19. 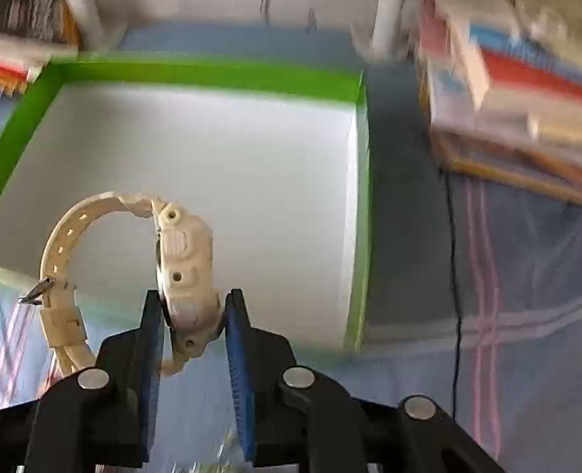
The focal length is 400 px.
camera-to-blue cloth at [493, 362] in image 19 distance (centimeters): 26.7
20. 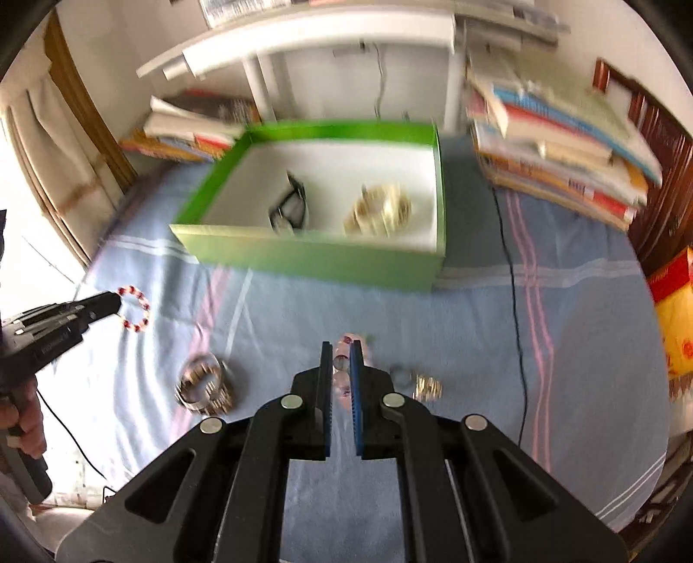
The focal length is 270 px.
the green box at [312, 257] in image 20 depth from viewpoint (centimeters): 23.7
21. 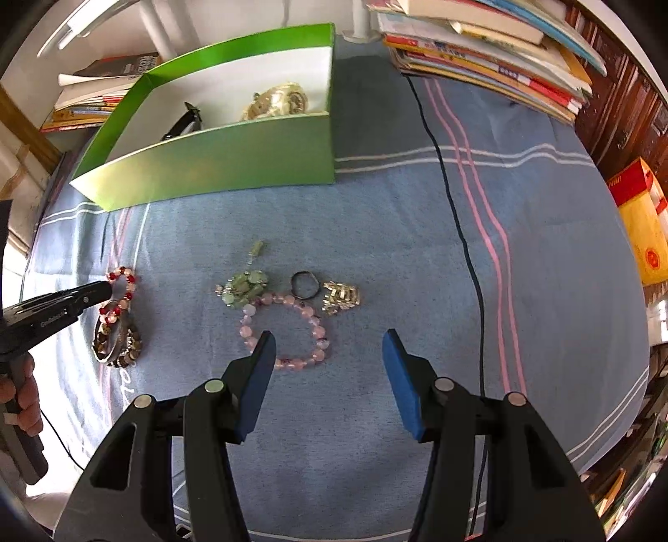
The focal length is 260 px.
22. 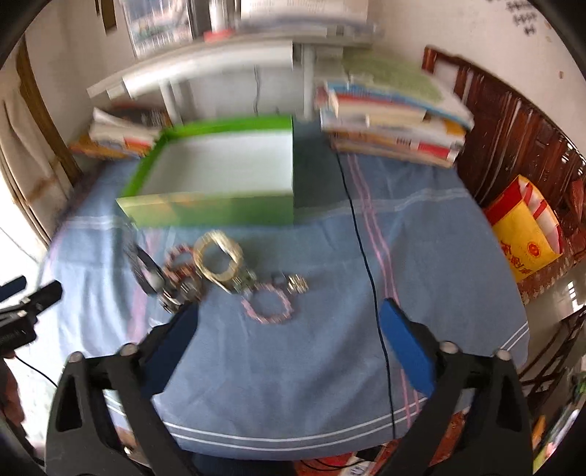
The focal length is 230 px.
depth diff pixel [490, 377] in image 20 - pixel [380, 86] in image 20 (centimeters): -20.7
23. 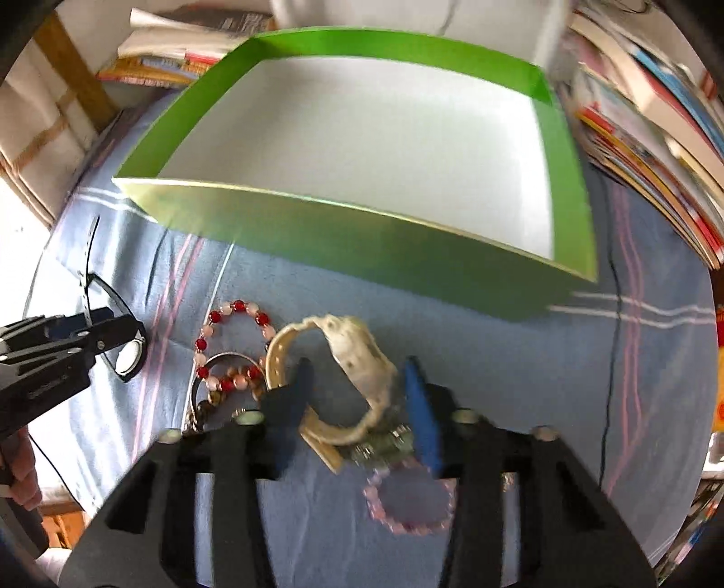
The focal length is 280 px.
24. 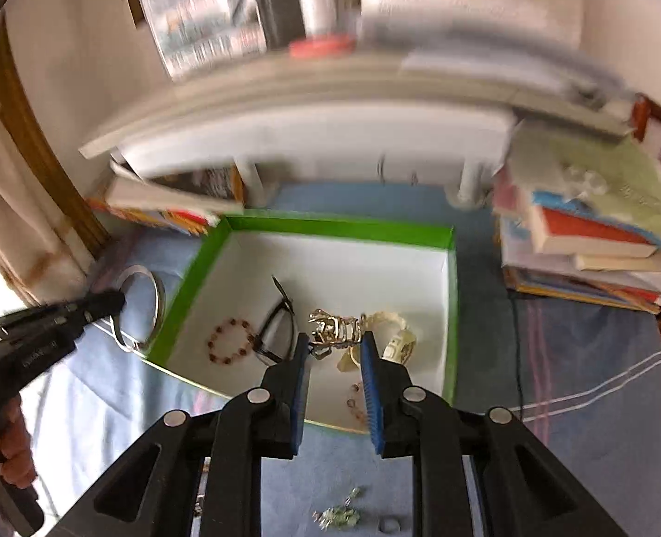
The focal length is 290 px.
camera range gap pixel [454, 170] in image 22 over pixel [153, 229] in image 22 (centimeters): 7.7
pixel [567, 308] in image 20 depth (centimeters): 22.0
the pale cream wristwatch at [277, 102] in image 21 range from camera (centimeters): 19.2
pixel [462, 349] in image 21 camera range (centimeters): 15.3
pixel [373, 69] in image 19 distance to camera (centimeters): 40.4
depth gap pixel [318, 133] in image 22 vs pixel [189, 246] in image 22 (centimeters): 15.2
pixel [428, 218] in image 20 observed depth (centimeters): 29.6
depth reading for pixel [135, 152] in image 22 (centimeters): 43.5
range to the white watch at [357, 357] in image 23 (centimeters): 11.4
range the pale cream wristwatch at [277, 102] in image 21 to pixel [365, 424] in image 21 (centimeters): 26.5
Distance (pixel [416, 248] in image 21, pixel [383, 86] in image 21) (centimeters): 20.5
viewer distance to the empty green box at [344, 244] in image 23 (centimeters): 12.6
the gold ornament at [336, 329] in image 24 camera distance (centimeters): 12.2
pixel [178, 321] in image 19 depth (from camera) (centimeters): 11.5
